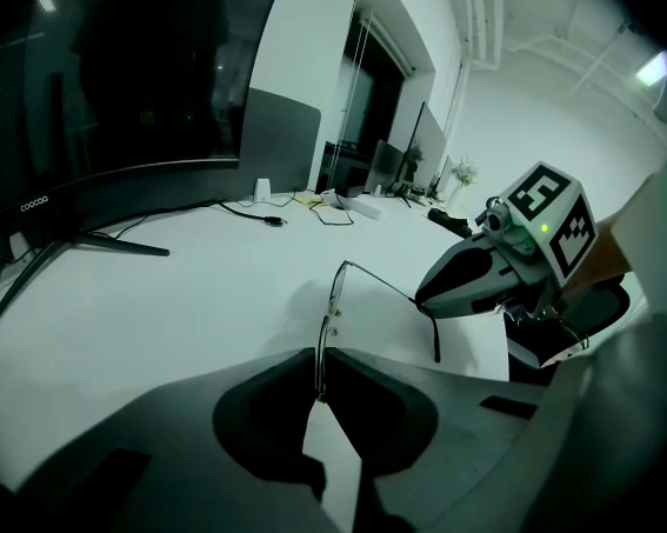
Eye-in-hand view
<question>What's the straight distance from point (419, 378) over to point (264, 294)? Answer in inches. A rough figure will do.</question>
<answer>7 inches</answer>
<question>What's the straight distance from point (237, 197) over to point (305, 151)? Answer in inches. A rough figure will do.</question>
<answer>9 inches</answer>
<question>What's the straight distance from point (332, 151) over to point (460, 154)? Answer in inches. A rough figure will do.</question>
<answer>90 inches</answer>
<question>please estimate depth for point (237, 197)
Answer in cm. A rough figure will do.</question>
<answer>38 centimetres</answer>
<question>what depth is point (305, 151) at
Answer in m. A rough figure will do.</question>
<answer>0.44 metres</answer>
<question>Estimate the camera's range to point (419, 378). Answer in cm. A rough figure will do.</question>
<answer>6 centimetres</answer>
